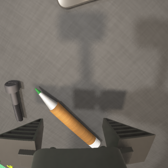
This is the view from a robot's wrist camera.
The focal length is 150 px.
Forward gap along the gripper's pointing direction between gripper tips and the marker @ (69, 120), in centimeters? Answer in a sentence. Projected onto the approach axis, the distance from the fingertips to the marker @ (69, 120) comes to 6.2 cm.
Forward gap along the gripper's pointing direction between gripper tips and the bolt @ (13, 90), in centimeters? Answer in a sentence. Projected onto the approach axis, the distance from the fingertips to the bolt @ (13, 90) comes to 6.8 cm.
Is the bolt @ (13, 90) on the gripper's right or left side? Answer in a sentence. Relative to the gripper, the bolt @ (13, 90) is on the left.
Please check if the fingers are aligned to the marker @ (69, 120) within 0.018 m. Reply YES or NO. NO.
